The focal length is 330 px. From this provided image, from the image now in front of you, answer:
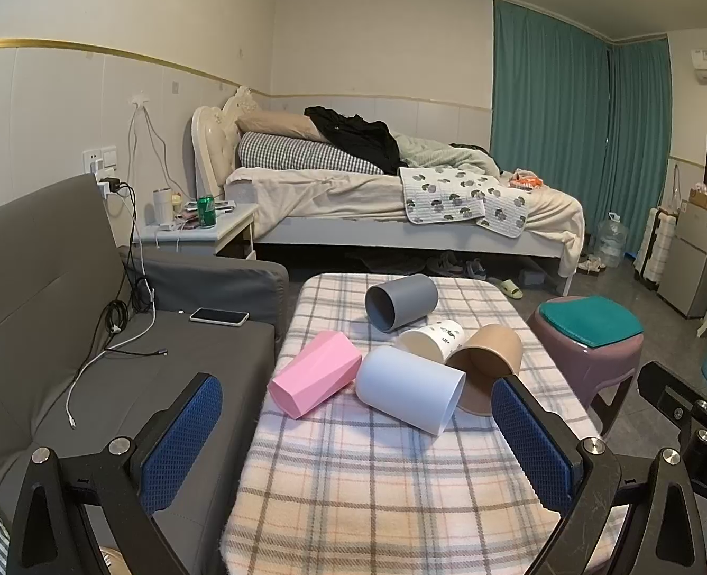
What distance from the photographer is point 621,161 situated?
2.44 meters

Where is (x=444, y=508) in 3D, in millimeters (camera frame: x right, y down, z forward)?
(79, 195, 230)

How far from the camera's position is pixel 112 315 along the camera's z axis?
72.2 cm

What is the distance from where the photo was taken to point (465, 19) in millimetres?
2183

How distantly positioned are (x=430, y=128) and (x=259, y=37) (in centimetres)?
173.7

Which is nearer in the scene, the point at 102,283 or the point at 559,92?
the point at 102,283

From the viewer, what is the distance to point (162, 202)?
1076mm

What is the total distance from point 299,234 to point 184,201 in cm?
60.8

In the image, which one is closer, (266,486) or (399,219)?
(266,486)

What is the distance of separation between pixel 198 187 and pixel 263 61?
1587 millimetres

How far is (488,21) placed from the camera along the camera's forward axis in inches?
85.31

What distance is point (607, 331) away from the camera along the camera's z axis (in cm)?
55.2

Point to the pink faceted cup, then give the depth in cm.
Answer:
(315, 374), 32.6 cm

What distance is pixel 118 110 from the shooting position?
80.0cm

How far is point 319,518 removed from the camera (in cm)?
22.2

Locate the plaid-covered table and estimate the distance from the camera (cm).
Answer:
(369, 493), 24.7 cm

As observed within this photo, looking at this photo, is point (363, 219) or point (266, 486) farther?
point (363, 219)

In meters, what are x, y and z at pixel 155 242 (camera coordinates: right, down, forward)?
(-0.724, -0.164, 1.023)

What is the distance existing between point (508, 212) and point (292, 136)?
1.25 m
